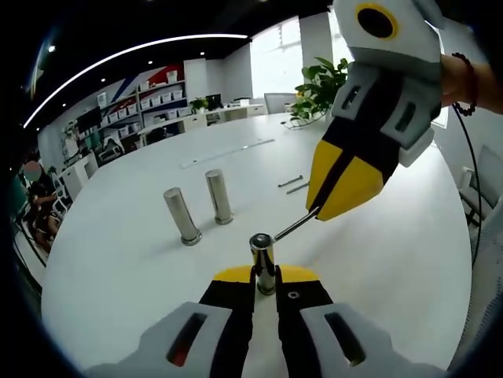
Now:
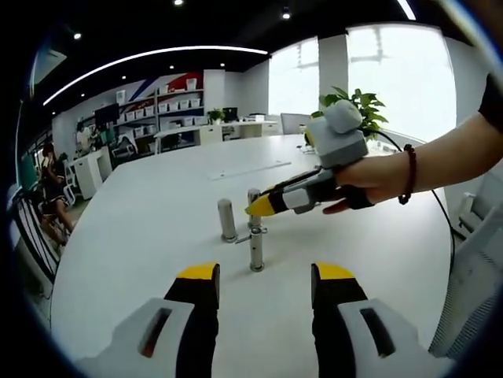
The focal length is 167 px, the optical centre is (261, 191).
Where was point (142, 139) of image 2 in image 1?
[128, 139]
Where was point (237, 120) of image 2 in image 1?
[221, 106]
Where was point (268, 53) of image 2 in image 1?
[248, 36]
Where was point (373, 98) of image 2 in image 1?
hidden
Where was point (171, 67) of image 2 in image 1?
[150, 62]
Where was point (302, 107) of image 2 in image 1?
[286, 86]
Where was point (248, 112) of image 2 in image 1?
[232, 97]
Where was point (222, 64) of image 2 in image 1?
[202, 53]
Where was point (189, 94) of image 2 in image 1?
[170, 87]
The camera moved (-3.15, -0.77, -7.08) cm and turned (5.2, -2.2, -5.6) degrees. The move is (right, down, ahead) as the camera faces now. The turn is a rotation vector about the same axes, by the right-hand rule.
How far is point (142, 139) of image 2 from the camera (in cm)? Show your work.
In image 1: (128, 139)
Lens distortion: too large to triangulate
Estimated depth ≈ 393.7 cm
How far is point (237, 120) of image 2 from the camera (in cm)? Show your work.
In image 1: (221, 106)
Lens distortion: too large to triangulate
Estimated depth ≈ 369.8 cm
